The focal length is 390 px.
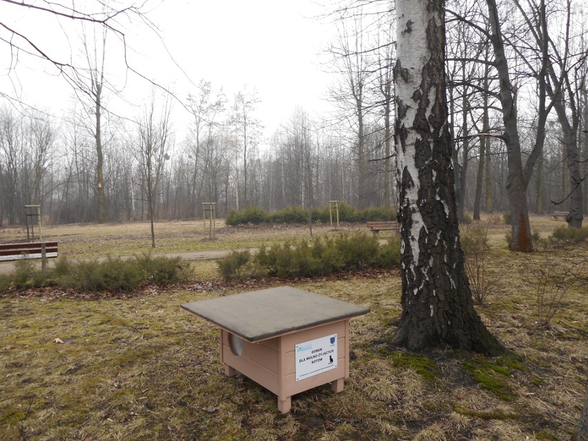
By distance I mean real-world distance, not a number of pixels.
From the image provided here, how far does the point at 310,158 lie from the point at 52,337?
1824 cm

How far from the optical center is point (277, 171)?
49.1 metres

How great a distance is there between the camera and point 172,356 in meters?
3.73

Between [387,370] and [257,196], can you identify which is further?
[257,196]

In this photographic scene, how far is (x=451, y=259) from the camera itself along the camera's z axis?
347 centimetres

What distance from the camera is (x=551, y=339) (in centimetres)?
398

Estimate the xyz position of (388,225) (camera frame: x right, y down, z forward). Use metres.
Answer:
(4.18, 0.21, 17.31)

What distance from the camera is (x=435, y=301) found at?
3.46m

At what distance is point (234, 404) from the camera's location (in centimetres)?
283

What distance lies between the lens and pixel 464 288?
3537mm

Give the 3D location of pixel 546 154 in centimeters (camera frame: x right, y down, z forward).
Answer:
(2297, -595, 3572)

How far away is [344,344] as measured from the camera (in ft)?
9.78

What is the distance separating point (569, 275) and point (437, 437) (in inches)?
237

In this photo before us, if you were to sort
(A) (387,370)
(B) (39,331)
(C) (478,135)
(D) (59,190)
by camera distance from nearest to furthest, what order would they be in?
1. (A) (387,370)
2. (B) (39,331)
3. (C) (478,135)
4. (D) (59,190)

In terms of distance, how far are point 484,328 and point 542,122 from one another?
9484 mm

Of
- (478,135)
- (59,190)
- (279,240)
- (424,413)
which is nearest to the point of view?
(424,413)

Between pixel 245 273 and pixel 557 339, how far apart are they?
202 inches

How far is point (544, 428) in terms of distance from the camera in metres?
2.45

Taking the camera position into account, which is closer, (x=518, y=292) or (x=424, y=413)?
(x=424, y=413)

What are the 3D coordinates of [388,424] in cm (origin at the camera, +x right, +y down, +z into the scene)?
(61, 131, 254)

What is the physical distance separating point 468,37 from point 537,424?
1030 cm

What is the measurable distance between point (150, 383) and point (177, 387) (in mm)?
243
